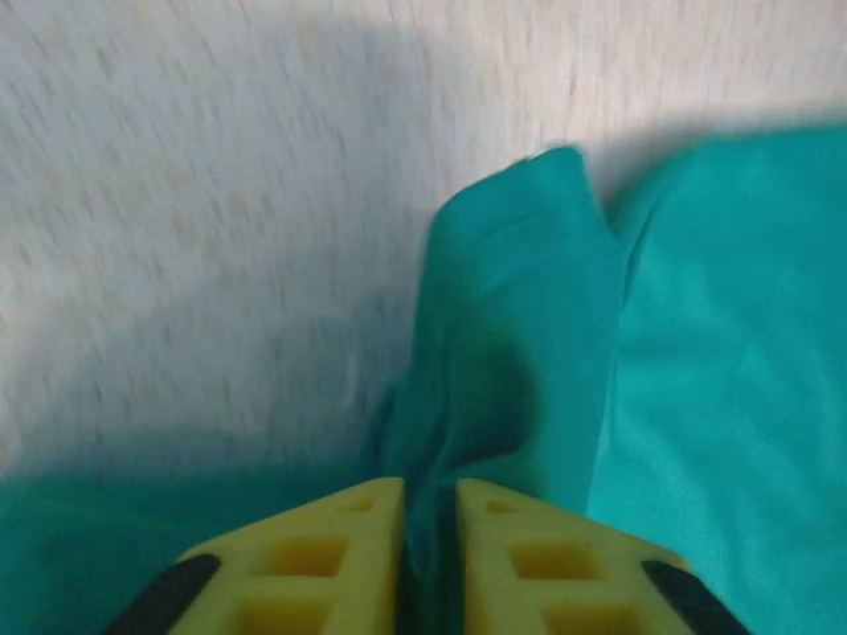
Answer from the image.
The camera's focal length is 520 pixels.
> The teal-green t-shirt near <530, 331>: lateral and vertical shift needed to align the TCP, in meters? No need to be exact. Just the number. Positive means left and down.
[-0.02, -0.02]
> Tell me the distance from the viewpoint to the teal-green t-shirt near <530, 331>. (Unit: meters) No need to be exact. Just the number.
0.11
